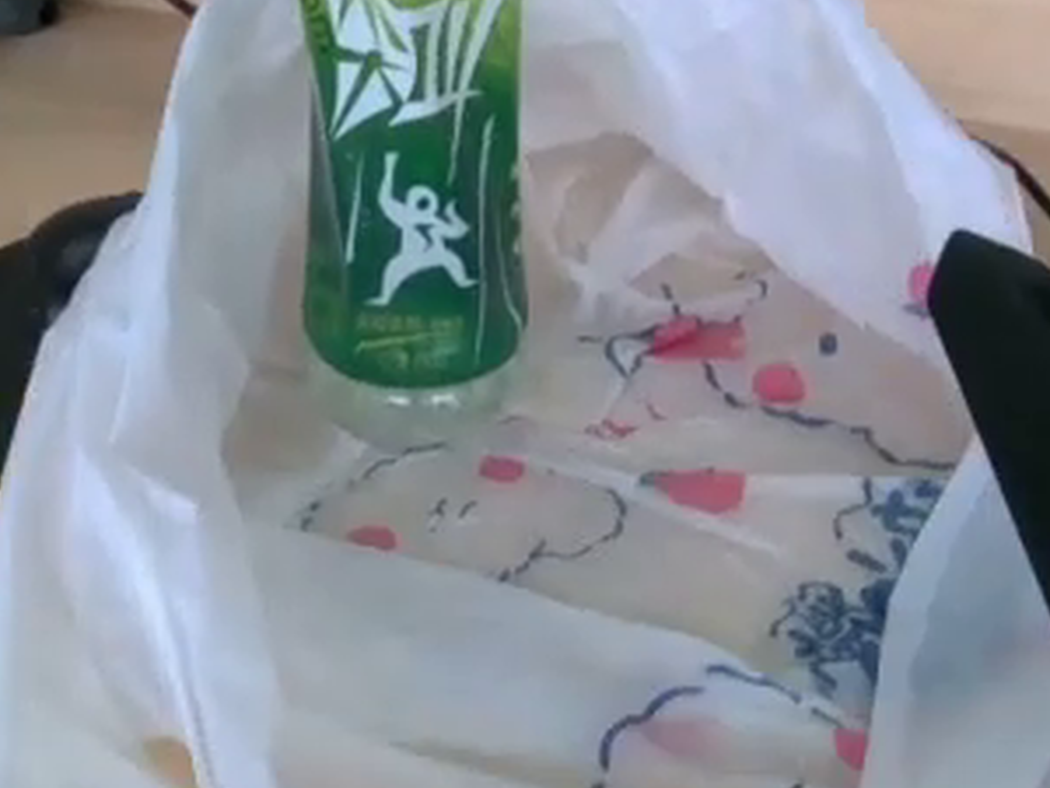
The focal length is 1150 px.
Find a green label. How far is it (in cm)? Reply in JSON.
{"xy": [411, 12], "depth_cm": 27.8}
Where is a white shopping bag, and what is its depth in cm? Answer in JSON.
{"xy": [621, 649], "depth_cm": 27.0}
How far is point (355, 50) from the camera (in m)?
0.29
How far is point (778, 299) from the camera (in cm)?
39.2
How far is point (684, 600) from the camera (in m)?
0.29
